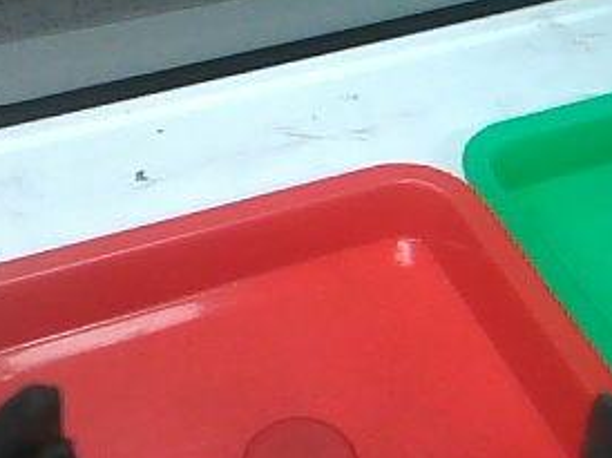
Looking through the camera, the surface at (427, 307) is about 19.5 inches away.
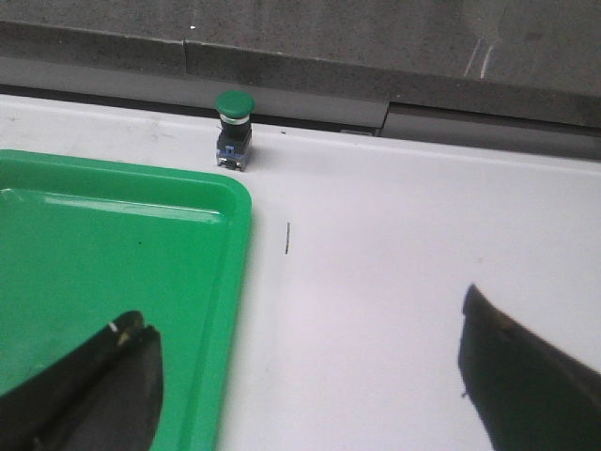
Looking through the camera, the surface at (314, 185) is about 19.3 inches away.
